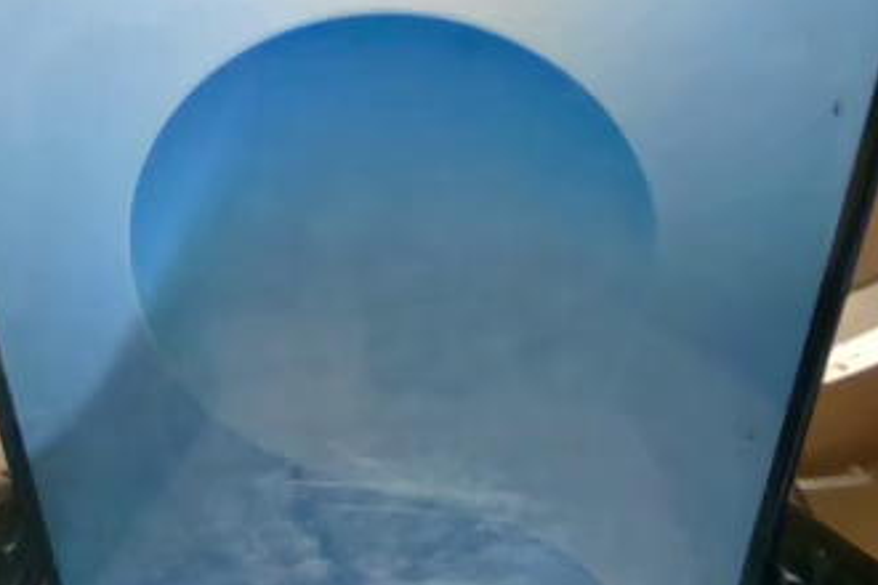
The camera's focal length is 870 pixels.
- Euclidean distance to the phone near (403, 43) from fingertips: 5.6 centimeters
